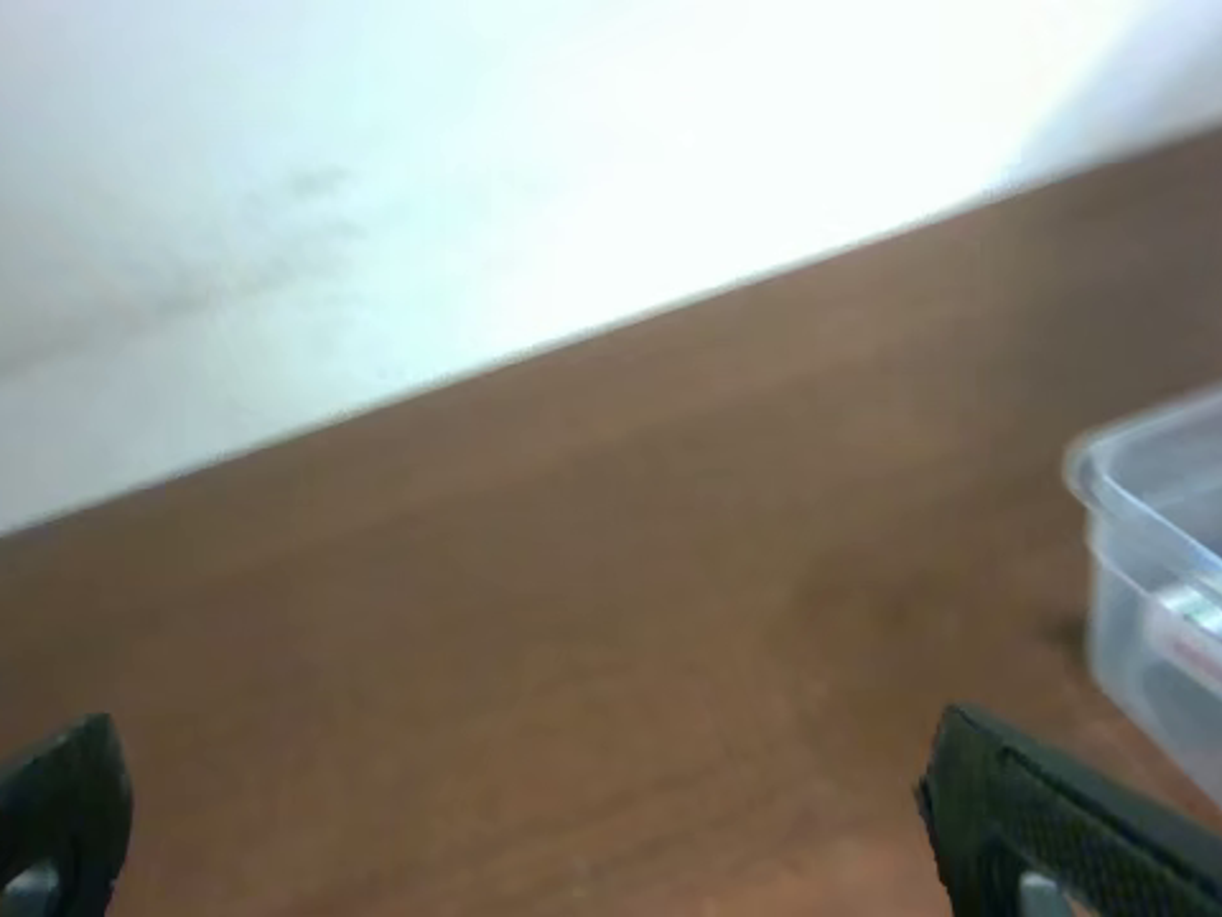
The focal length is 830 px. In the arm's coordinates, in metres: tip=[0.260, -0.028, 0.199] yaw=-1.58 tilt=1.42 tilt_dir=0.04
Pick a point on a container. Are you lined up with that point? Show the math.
Container: at (1207, 482)
Going straight down, the gripper lands: below the image
Gap right in the image ≈ 0.195 m
Gap up in the image ≈ 0.162 m
Image right, in the arm's axes = (cos(yaw), sin(yaw)) = (cos(-1.58), sin(-1.58)) = (-0.009, -1.000)
Image up, in the arm's axes = (-sin(yaw), cos(yaw)) = (1.000, -0.009)
Move = gap right × image right + gap up × image up = 0.195 × (-0.009, -1.000) + 0.162 × (1.000, -0.009) = (0.160, -0.196) m
New position = tip + move = (0.260, -0.028) + (0.160, -0.196) = (0.420, -0.224) m
Distance to move = √(0.160² + (-0.196)²) = 0.253 m
Lined up (within 0.02 m)? 0.253 ≥ 0.02, so no
